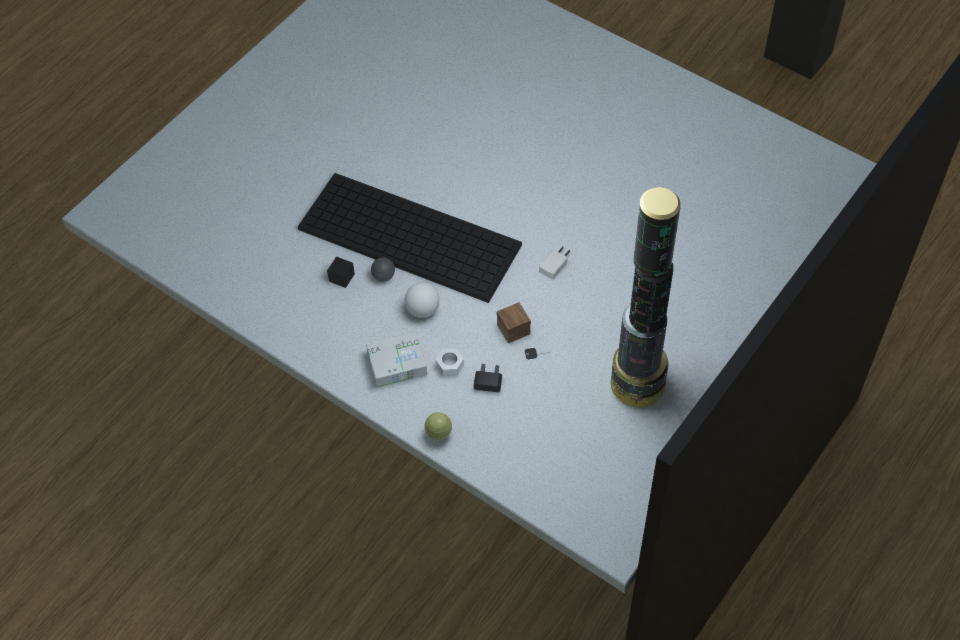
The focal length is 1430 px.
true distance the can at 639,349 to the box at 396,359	39 centimetres
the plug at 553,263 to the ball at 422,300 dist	23 centimetres
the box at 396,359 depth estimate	224 centimetres
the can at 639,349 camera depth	210 centimetres
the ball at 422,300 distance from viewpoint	228 centimetres
